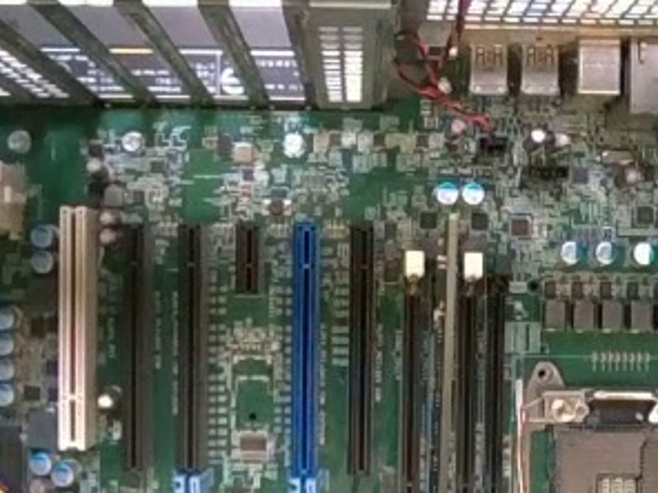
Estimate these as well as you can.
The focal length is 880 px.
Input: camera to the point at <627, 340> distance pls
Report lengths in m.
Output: 0.317 metres
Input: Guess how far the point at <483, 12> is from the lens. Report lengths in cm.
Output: 27.9 centimetres
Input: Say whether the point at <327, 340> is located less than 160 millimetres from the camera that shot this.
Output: no
